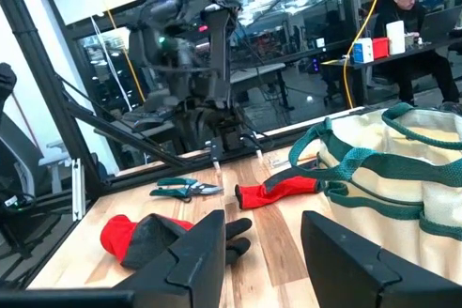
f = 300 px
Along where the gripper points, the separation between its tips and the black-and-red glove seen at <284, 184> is 37.5cm.
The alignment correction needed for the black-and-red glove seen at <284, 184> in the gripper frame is 6.6cm right and 14.7cm down.
